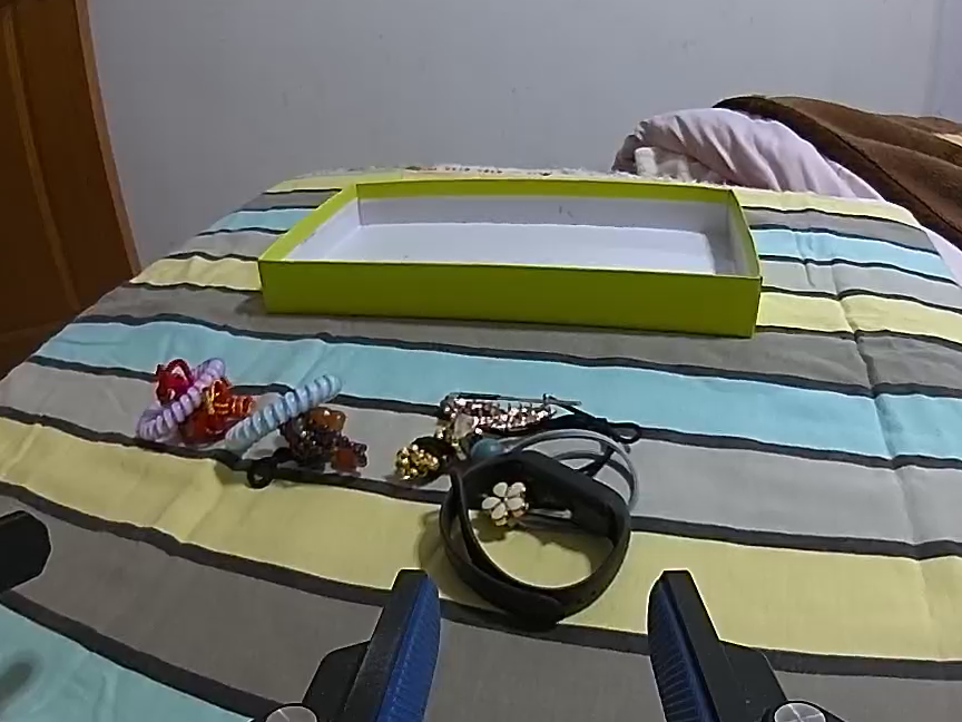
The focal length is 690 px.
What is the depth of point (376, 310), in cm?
37.0
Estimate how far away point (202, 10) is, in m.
1.09
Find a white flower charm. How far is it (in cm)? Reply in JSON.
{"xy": [502, 508], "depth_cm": 23.4}
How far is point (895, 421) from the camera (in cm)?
28.3
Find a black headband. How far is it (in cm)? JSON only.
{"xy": [558, 488], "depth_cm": 23.3}
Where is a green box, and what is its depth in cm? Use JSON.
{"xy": [410, 222], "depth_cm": 49.2}
